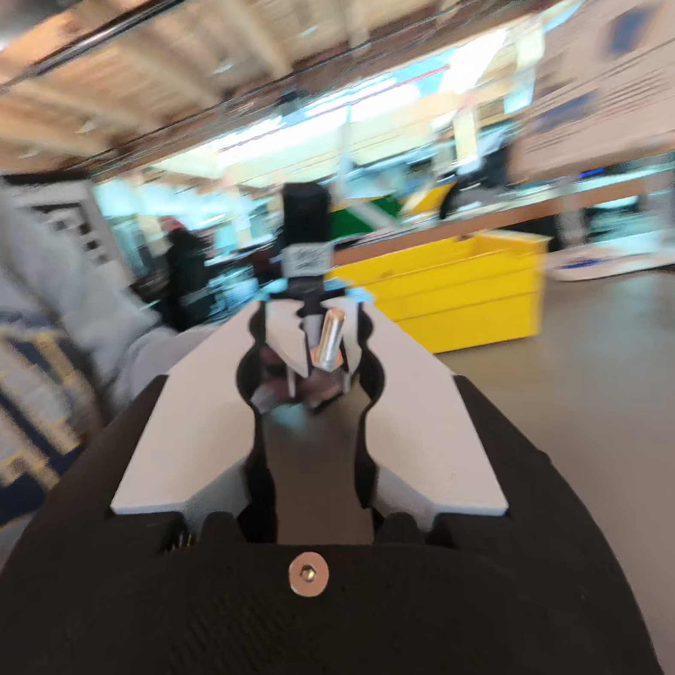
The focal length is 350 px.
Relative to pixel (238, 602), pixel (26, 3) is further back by 73 inches.
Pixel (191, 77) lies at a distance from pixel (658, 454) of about 237 inches.
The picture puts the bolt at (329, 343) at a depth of 7 inches.
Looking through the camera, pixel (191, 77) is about 178 inches away.
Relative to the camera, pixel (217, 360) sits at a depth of 4 inches.
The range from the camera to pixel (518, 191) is 43 inches.
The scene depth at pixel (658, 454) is 9 inches.
